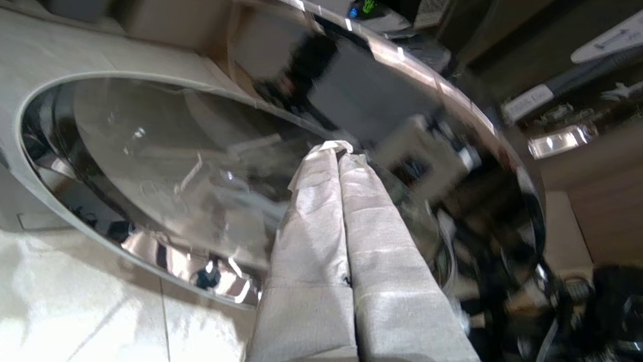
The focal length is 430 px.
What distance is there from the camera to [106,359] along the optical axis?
82.4 cm

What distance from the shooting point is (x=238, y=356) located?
948 millimetres

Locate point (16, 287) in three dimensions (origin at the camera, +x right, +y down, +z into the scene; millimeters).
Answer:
(-600, 209, 797)

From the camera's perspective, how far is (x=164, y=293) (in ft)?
3.043

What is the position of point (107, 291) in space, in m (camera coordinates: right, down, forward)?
(-0.455, 0.233, 0.874)

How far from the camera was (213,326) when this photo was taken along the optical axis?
95.0 centimetres

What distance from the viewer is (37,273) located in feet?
2.703

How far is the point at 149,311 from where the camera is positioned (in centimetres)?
89.9

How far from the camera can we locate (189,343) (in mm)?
911

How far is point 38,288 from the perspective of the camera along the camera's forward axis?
2.672ft

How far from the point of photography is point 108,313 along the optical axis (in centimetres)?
85.8

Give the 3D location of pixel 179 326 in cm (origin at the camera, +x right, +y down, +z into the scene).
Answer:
(-31.2, 32.0, 91.6)
